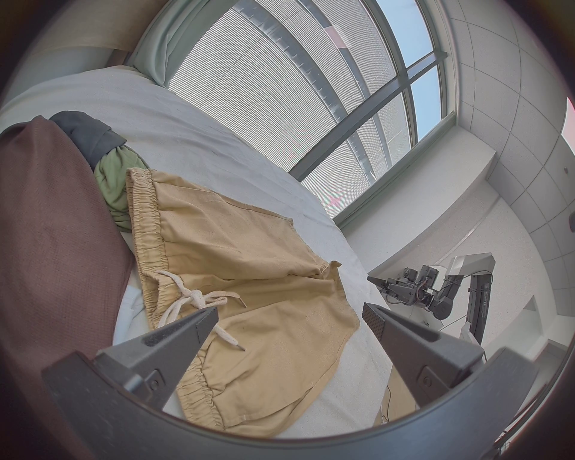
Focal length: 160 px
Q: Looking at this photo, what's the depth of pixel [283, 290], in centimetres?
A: 27.1
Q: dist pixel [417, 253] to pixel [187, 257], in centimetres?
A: 283.6
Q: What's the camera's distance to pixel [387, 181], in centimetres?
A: 179.5
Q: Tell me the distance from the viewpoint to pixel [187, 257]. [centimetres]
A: 15.3
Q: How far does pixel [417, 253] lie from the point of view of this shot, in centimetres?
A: 197.0
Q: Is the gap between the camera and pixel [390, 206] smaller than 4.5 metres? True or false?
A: True
